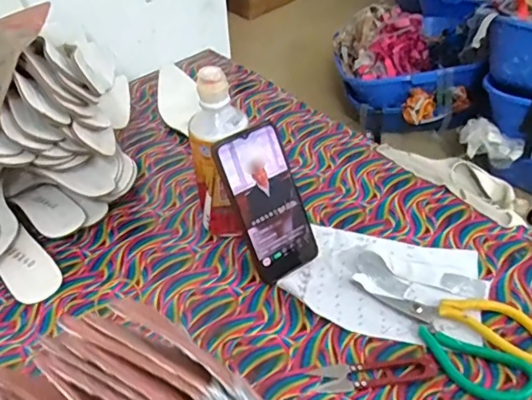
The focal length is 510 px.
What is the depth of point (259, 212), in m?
0.527
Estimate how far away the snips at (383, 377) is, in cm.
46.3
